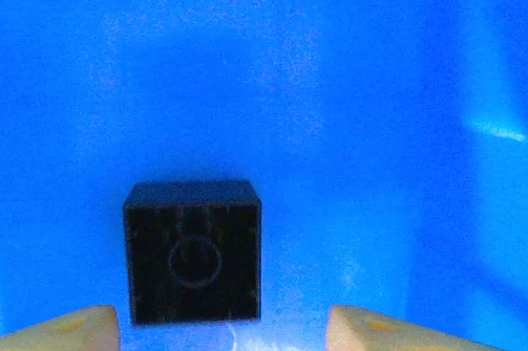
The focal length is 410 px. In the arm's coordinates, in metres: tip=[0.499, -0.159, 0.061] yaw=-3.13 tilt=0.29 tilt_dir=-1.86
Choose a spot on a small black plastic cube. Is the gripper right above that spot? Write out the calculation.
Small black plastic cube: pixel (190, 231)
Going straight down, the gripper lands at: (218, 308)
Error right in the image ≈ -0.007 m
Error up in the image ≈ 0.020 m
Image right, in the arm's axes = (cos(yaw), sin(yaw)) = (cos(-3.13), sin(-3.13)) = (-1.000, -0.012)
Image up, in the arm's axes = (-sin(yaw), cos(yaw)) = (0.012, -1.000)
Move = error right · image right + error up · image up = -0.007 · (-1.000, -0.012) + 0.020 · (0.012, -1.000) = (0.007, -0.020) m
Target = tip + move = (0.499, -0.159) + (0.007, -0.020) = (0.506, -0.179) m
Distance to move = √(0.007² + (-0.020)²) = 0.021 m
Lined up (within 0.02 m)? 0.021 ≥ 0.02, so no
